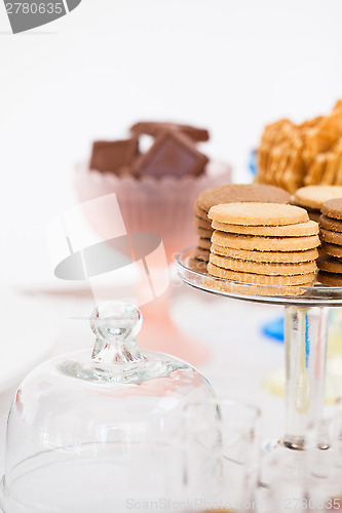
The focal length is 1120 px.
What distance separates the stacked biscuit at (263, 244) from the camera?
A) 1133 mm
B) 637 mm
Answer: B)
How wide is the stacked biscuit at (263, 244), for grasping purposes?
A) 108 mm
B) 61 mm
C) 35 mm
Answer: B)
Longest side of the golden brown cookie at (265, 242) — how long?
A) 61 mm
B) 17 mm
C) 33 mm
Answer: A)
